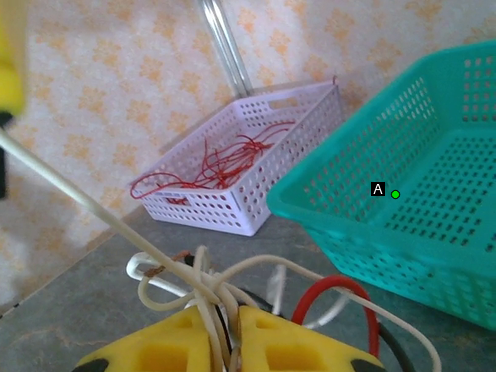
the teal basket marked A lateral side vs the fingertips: Right.
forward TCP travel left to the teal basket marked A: 27.5 centimeters.
